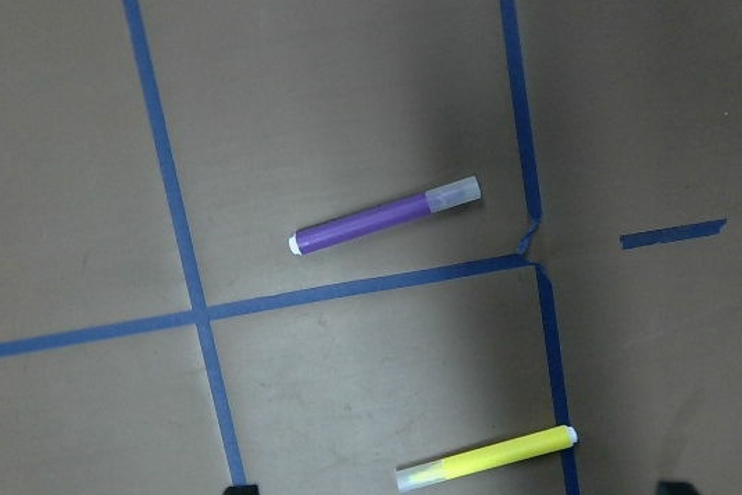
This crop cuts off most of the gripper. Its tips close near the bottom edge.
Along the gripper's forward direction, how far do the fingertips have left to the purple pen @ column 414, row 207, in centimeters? 27.7
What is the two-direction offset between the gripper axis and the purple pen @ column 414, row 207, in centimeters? 1.0 to the left, 6.4 up
